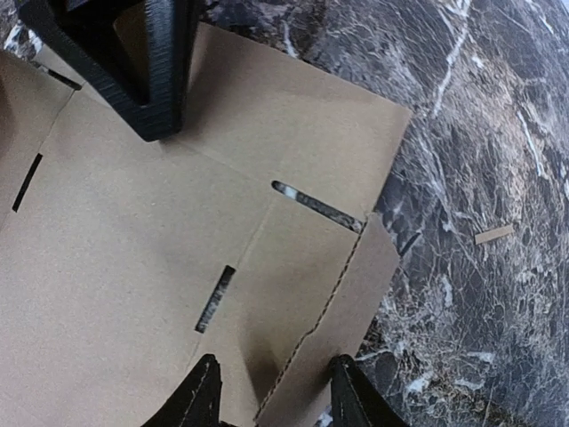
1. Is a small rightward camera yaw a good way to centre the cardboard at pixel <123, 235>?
no
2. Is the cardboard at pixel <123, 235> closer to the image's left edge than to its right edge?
yes
